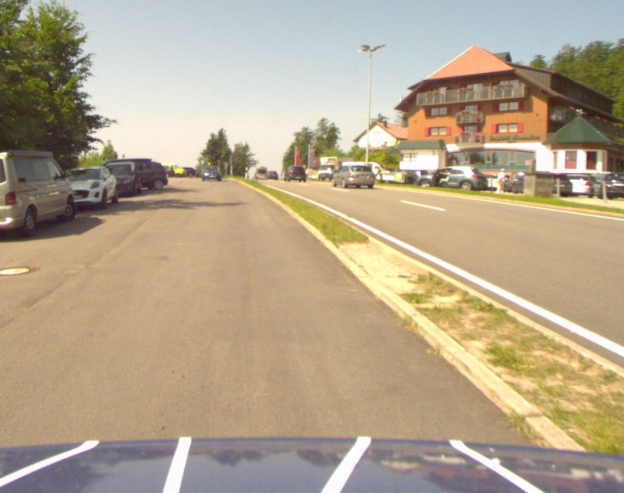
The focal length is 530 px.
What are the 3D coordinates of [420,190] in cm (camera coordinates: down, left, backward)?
(-305, -534, -3009)

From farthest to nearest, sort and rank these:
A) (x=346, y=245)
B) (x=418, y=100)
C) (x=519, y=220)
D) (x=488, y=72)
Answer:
(x=418, y=100)
(x=488, y=72)
(x=519, y=220)
(x=346, y=245)

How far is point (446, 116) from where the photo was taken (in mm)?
80961

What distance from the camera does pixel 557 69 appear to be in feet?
241

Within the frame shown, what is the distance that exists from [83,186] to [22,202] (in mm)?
6612

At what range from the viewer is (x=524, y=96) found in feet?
246

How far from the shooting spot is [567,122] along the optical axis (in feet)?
261

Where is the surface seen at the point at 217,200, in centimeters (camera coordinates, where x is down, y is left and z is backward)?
(-189, 401, -2163)

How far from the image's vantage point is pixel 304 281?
7.87 metres

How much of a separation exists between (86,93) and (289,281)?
20.9 metres

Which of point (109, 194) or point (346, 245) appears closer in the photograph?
point (346, 245)

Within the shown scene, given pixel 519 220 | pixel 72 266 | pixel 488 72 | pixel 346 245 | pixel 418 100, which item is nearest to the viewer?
pixel 72 266

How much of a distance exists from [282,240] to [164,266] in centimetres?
341

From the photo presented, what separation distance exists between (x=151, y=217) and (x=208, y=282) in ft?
28.0

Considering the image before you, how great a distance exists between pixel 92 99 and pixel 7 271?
19015 mm

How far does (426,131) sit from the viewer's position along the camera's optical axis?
82.8 metres

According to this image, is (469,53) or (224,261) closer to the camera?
(224,261)

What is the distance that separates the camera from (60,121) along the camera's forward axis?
2104 cm

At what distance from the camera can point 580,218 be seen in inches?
664

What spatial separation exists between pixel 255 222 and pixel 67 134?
15.5 metres

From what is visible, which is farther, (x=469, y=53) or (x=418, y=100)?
(x=418, y=100)

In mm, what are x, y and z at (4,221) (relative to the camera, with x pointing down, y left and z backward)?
(-441, 6508, -10092)

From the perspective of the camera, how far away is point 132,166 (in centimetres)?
2422
